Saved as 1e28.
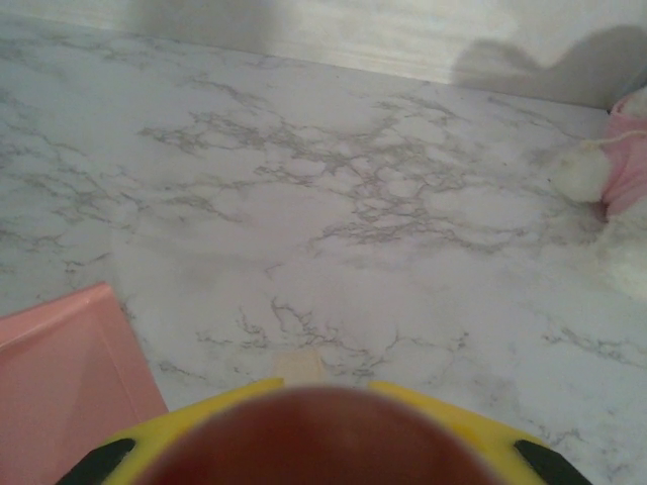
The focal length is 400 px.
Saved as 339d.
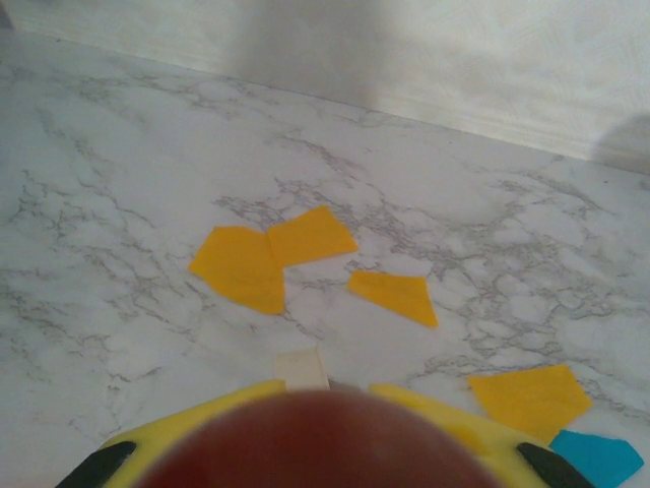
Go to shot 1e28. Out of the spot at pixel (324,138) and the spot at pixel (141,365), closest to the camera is the spot at pixel (141,365).
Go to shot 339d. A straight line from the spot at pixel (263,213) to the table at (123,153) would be fourteen centimetres long.
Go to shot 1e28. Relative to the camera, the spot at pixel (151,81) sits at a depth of forty-two centimetres.
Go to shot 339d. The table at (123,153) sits thirty-four centimetres from the camera.
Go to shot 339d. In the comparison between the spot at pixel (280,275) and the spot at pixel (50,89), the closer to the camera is the spot at pixel (280,275).
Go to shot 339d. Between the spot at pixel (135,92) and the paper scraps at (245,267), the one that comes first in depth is the paper scraps at (245,267).
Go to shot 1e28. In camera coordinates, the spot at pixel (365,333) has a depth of twenty-nine centimetres.
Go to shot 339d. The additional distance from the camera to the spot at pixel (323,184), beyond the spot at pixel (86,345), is ten centimetres.
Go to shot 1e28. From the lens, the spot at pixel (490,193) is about forty centimetres away.
